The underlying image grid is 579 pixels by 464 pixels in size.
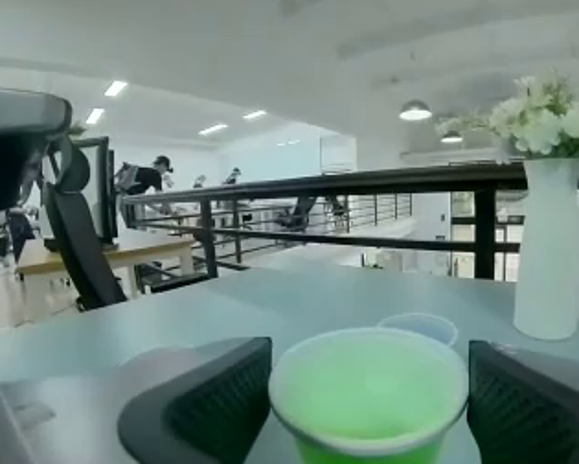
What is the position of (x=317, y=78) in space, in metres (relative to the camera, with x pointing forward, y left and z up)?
(4.862, -0.412, 2.918)

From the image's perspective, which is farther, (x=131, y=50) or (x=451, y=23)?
(x=451, y=23)

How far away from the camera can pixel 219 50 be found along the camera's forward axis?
3461 millimetres

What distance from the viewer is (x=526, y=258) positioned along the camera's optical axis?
0.282m

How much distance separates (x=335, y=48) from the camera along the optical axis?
4.366 m

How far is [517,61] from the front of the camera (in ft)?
11.142

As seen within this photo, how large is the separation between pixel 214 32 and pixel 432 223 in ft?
21.554

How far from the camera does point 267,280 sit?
0.715m

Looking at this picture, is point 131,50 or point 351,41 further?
point 351,41

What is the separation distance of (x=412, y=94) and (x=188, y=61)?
461.5 centimetres

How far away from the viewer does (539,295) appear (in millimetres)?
262

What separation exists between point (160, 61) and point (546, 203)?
150.94 inches

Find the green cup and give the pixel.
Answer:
[370, 429]

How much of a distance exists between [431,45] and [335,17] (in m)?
1.758

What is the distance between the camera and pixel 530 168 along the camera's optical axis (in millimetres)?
261

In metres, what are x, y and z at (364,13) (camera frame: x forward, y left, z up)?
(3.317, -0.939, 3.238)

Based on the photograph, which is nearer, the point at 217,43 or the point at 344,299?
the point at 344,299

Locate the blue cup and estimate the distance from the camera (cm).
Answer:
(420, 324), 24.5 cm

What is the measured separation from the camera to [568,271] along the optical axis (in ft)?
0.771
